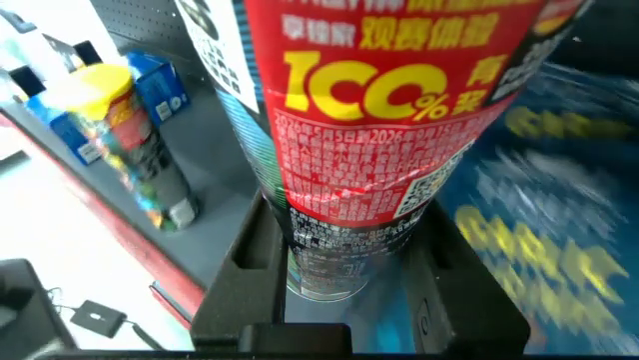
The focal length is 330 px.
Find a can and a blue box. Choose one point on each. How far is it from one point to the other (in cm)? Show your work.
Can: pixel (110, 116), depth ~ 30.0 cm
Blue box: pixel (158, 84), depth ~ 58.0 cm
Offset in the image plane ~ 14.6 cm
Depth offset = 58.0 - 30.0 = 28.0 cm
Straight-line distance = sqrt(offset in the image plane**2 + depth offset**2) = sqrt(14.6**2 + 28.0**2) = 31.6 cm
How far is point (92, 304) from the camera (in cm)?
135.2
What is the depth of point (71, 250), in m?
1.487
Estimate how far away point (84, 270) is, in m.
1.450
